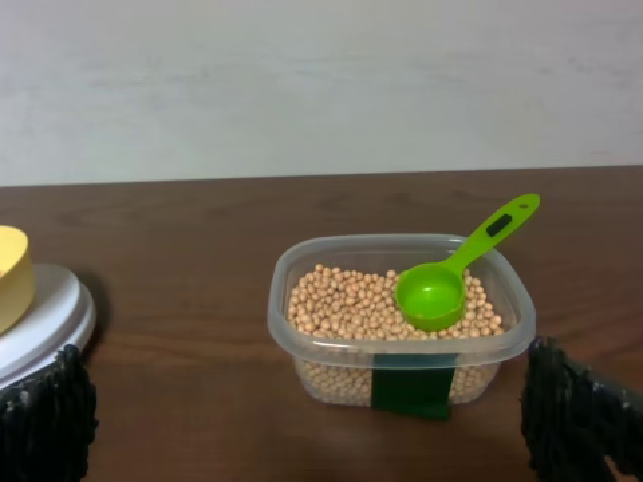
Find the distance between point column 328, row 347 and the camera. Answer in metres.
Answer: 0.241
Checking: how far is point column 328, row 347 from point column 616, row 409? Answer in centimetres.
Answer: 18.0
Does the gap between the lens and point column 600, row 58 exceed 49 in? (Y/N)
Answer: N
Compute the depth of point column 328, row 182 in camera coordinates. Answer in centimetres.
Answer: 58.5
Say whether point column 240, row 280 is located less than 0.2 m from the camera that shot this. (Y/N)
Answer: N
